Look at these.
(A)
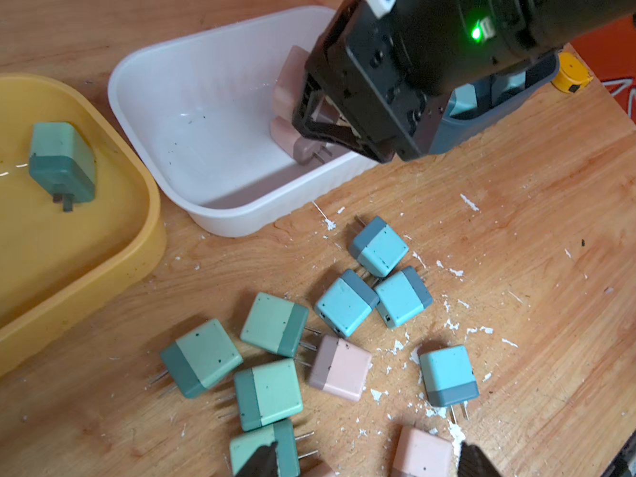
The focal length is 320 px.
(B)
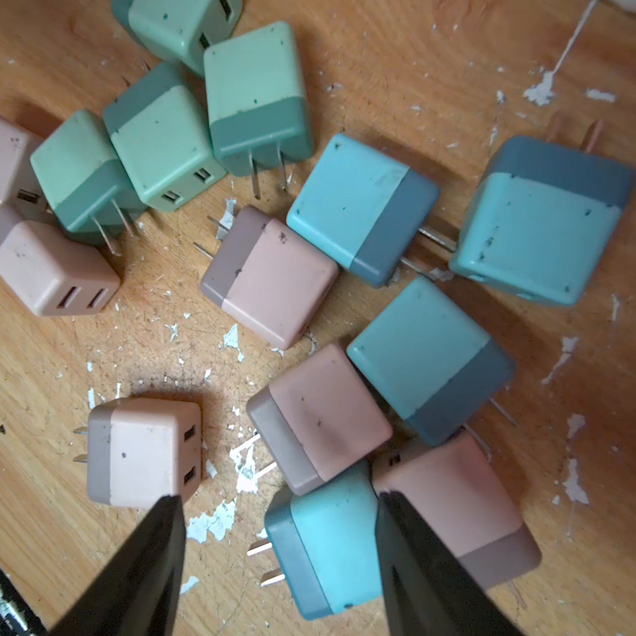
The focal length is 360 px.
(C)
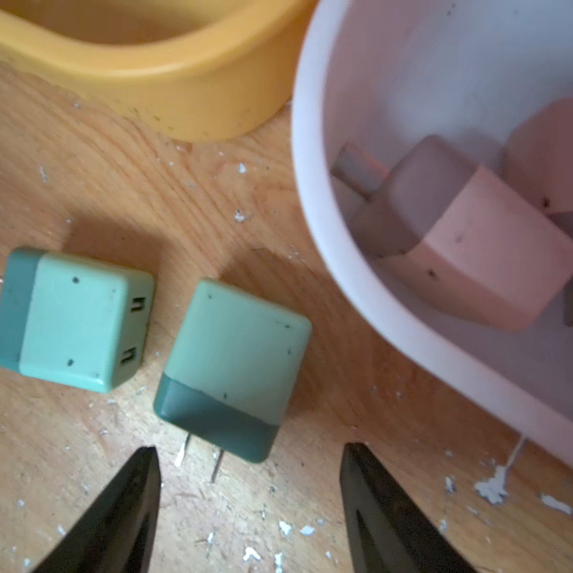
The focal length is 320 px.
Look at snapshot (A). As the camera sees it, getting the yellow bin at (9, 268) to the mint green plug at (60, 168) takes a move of 4.5 cm to the right, 7.0 cm up and 0.6 cm back.
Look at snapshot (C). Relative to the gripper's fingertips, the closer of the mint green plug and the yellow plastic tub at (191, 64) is the mint green plug.
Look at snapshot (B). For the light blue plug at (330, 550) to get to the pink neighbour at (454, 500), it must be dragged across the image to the right.
